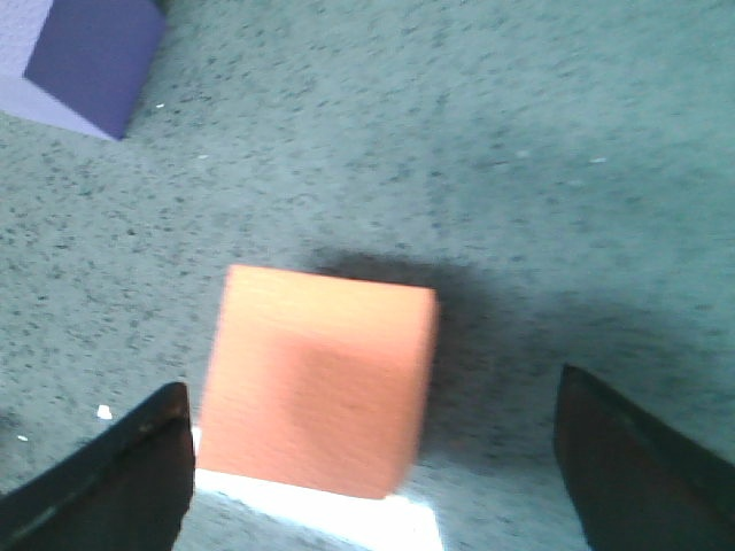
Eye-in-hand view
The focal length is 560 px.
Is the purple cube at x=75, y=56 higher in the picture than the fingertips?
yes
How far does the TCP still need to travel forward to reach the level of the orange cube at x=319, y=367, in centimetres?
3.8
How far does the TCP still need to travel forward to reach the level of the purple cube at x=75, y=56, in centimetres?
12.0
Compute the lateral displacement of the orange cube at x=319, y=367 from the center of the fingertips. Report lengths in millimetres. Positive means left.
15
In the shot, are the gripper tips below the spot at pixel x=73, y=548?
no
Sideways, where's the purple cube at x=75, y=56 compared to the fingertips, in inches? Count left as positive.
4.2
